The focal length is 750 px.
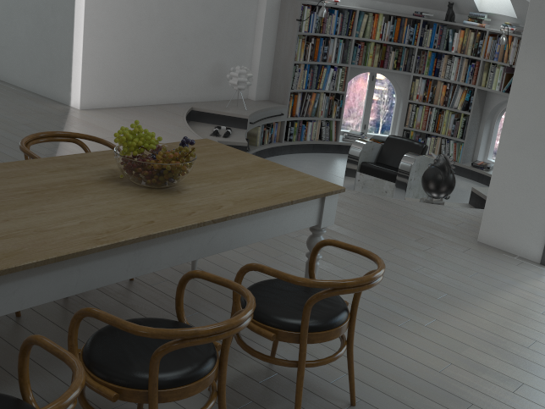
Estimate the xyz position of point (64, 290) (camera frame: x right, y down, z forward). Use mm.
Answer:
(-724, 299, 2698)

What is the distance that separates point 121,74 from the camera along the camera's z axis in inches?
334

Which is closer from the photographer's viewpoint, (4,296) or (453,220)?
(4,296)

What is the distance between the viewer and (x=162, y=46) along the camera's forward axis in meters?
8.79

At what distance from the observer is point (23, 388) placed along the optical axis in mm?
2373

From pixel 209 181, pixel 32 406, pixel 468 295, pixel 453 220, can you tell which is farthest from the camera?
pixel 453 220

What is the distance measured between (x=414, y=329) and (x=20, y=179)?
7.20ft

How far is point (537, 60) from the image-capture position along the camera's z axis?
5179 mm

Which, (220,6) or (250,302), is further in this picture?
(220,6)

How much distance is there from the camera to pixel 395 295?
4549 millimetres

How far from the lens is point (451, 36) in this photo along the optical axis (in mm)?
10150

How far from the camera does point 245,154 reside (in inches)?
164

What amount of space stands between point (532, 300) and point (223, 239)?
2.44m

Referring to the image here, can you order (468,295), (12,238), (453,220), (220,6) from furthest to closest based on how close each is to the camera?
1. (220,6)
2. (453,220)
3. (468,295)
4. (12,238)

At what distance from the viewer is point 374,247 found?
17.4 feet

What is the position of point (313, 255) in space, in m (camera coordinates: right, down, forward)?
(0.19, 0.23, 3.41)

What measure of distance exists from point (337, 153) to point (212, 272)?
6.42 m

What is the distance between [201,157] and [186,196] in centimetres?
66

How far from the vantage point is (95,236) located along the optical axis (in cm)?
278

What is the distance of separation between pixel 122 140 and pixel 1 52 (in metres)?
6.45

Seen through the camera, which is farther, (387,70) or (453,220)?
(387,70)

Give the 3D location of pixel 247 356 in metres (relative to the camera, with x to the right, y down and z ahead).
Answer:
(-0.12, 0.74, 3.67)

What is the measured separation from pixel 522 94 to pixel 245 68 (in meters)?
4.56
